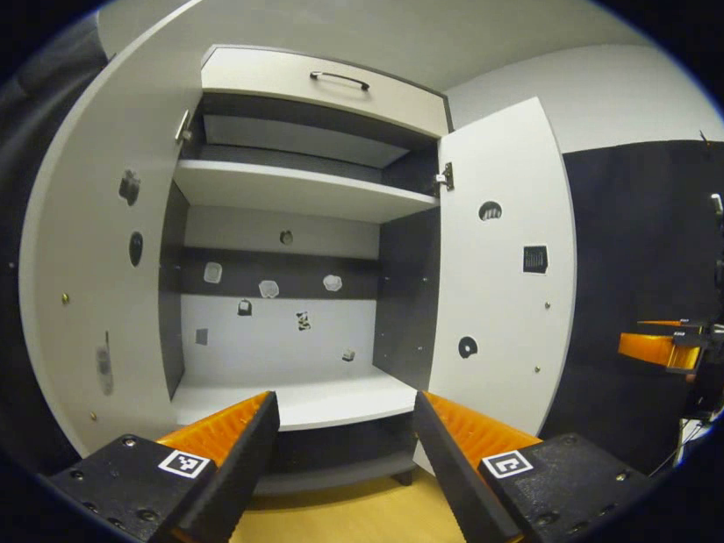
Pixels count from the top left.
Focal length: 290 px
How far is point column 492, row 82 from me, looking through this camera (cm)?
I'd estimate 139.8 centimeters.

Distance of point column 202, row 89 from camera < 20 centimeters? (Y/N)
N

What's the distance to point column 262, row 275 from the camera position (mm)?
Looks like 593 millimeters.

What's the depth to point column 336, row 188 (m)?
About 0.450 meters from the camera.

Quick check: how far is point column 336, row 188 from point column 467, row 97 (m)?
Close to 1.971 meters.

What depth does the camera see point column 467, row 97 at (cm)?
I'd estimate 163.0 centimeters.

